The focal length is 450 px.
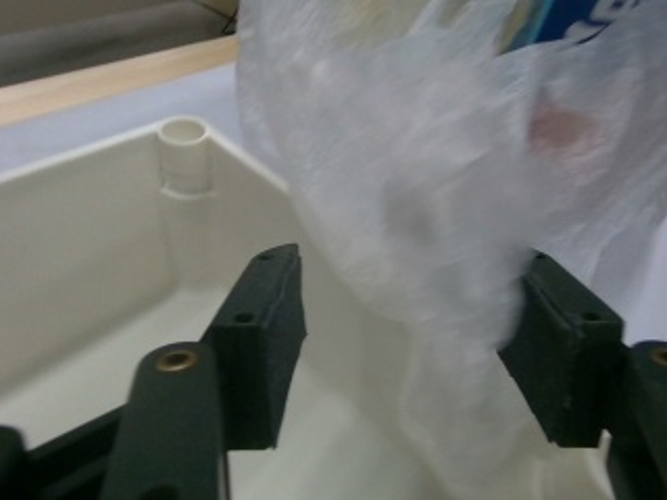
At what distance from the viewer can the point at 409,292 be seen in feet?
0.32

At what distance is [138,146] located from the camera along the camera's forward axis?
0.17 metres

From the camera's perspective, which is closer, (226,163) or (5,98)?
(226,163)

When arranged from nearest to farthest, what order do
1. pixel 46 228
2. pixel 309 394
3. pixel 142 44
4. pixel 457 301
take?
pixel 457 301, pixel 46 228, pixel 309 394, pixel 142 44

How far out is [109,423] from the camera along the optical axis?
0.216 ft

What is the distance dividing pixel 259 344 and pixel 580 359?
0.05 metres

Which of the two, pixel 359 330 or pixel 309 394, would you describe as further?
pixel 309 394

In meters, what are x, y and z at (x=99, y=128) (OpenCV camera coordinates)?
(-0.150, -0.078, 0.295)

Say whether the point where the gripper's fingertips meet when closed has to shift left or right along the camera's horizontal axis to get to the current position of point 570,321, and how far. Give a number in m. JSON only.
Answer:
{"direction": "right", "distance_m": 0.023}

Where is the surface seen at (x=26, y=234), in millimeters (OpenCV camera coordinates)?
(-102, -5, 155)

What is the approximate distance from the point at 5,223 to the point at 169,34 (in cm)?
196.5

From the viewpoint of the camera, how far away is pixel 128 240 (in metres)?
0.19

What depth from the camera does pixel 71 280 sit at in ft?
0.58

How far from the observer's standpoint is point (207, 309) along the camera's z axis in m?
0.21

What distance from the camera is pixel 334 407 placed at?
7.42 inches

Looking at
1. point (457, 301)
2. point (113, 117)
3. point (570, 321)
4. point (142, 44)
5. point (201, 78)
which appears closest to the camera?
point (570, 321)

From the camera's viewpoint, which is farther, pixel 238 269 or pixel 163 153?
pixel 238 269

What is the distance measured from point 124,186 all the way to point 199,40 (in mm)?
1909

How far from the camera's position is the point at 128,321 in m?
0.20

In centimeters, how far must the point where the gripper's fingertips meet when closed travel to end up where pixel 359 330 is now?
5.5

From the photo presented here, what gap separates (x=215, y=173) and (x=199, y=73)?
0.726ft

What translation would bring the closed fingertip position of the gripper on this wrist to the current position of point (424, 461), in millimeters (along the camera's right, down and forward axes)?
(20, 75, 61)

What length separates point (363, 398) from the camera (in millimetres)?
180

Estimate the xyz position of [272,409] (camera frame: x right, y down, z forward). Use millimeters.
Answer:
(-10, 27, 76)

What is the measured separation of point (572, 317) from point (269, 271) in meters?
0.06

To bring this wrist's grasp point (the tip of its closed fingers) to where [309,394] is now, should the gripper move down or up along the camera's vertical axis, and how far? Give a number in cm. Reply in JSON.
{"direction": "down", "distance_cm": 5.4}

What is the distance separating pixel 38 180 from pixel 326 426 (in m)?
0.14
